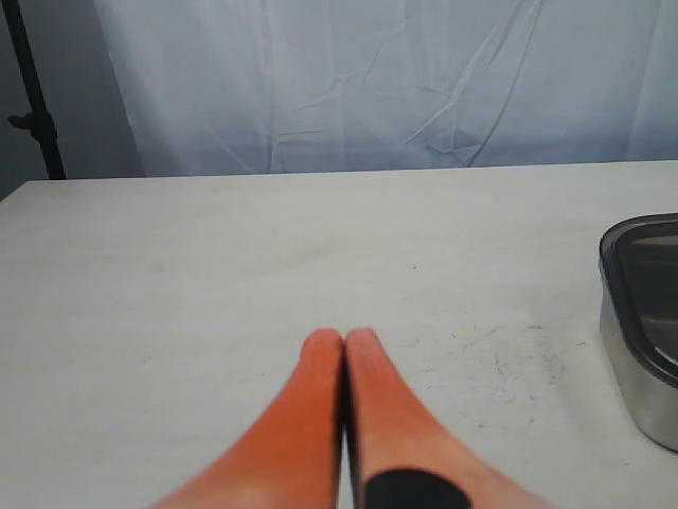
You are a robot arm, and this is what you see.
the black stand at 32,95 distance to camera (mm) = 689
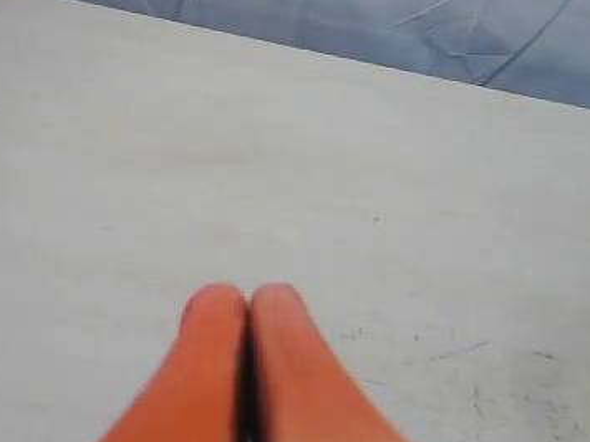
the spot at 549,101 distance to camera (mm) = 780
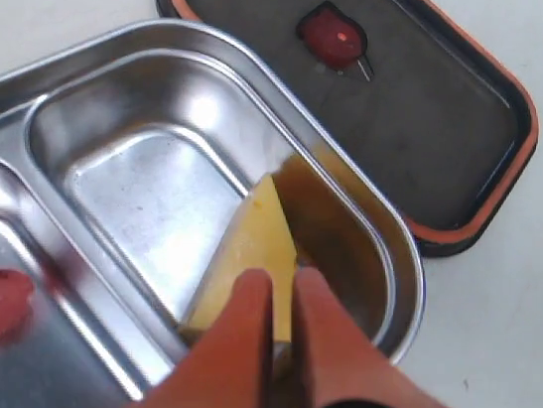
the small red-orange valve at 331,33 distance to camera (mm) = 269
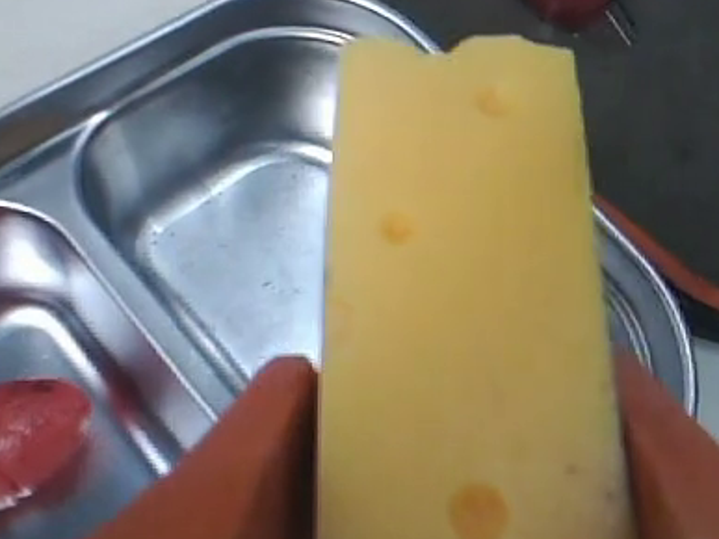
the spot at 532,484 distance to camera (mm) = 91
